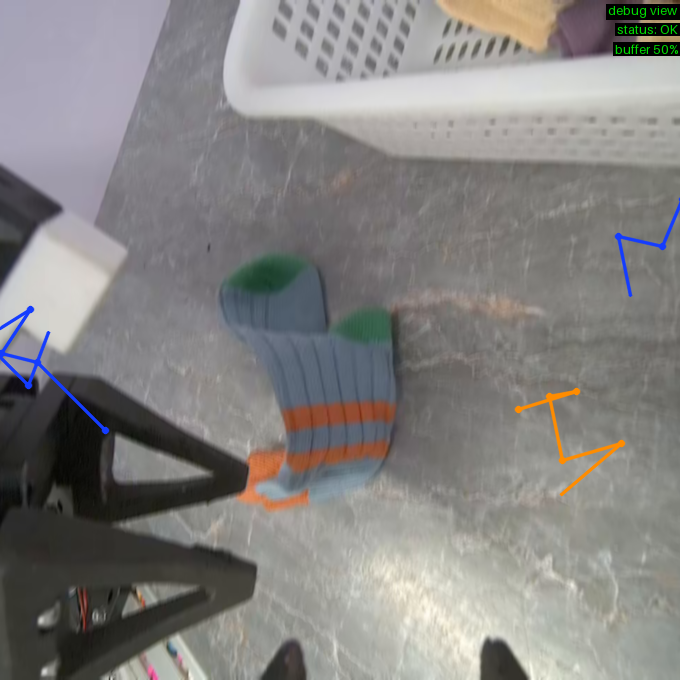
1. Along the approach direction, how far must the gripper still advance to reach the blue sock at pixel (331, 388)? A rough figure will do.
About 16 cm.
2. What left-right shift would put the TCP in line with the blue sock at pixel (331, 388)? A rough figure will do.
3 cm to the left.
